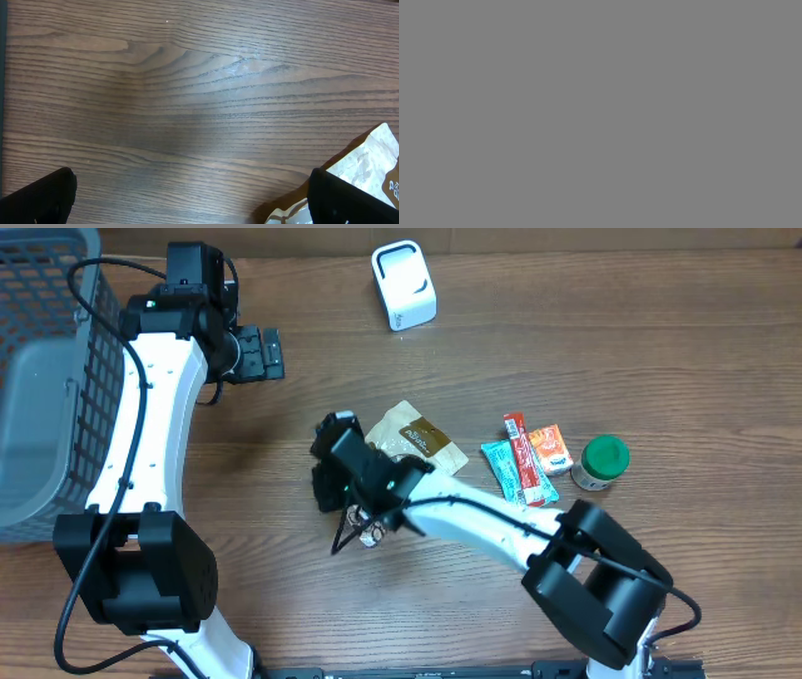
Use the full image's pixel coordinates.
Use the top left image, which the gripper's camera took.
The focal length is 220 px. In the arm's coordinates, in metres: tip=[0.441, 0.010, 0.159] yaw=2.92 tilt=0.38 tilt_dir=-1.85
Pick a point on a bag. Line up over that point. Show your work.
Bag: pixel (378, 163)
Where the gripper would land: (184, 120)
Offset right in the picture: about 0.240 m
Offset up in the picture: about -0.050 m
Picture right, in the arm's axes = (cos(yaw), sin(yaw)) = (cos(2.92), sin(2.92)) = (-0.976, 0.220)
Picture up, in the arm's axes = (-sin(yaw), cos(yaw)) = (-0.220, -0.976)
Move = offset right * picture right + offset up * picture up = 0.240 * (-0.976, 0.220) + (-0.050) * (-0.220, -0.976) = (-0.223, 0.102) m
Goal = tip + move = (0.441, 0.010) + (-0.223, 0.102) = (0.218, 0.112) m
Distance to move = sqrt((-0.223)^2 + 0.102^2) = 0.245 m
Lined up already (within 0.02 m)? 0.245 >= 0.02, so no
